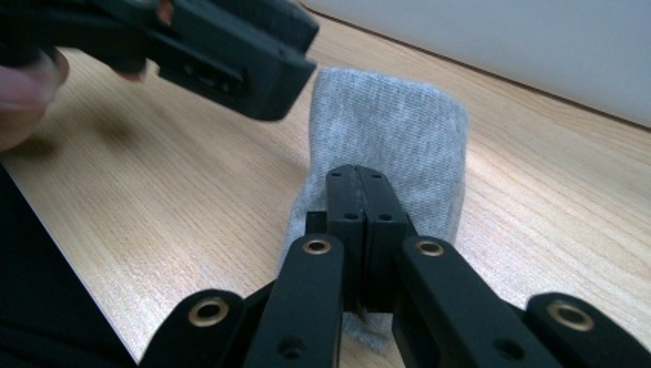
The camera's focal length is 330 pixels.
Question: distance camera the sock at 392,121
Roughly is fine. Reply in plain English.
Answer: The distance from the camera to the sock at 392,121 is 90 mm.

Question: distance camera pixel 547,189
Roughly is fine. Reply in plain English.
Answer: The distance from the camera to pixel 547,189 is 131 mm.

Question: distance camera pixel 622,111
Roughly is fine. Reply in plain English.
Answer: The distance from the camera to pixel 622,111 is 142 mm.

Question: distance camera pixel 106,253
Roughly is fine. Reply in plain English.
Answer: The distance from the camera to pixel 106,253 is 128 mm.

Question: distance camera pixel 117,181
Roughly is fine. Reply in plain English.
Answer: The distance from the camera to pixel 117,181 is 146 mm.

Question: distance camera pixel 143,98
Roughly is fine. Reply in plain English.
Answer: The distance from the camera to pixel 143,98 is 175 mm.

